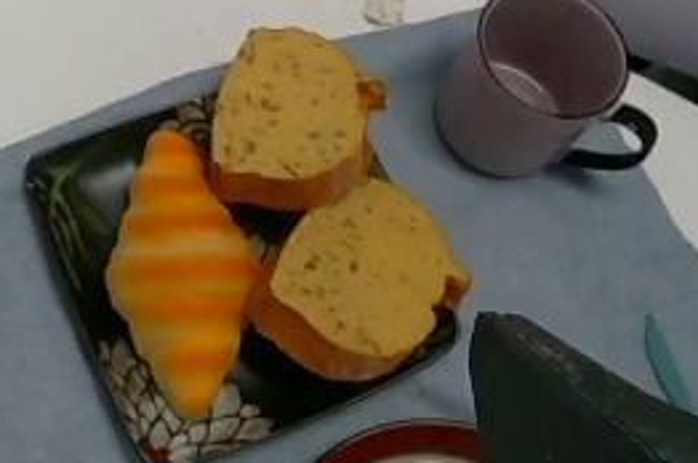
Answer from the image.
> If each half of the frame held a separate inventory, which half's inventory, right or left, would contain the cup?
right
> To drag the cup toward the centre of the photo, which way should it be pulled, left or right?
left
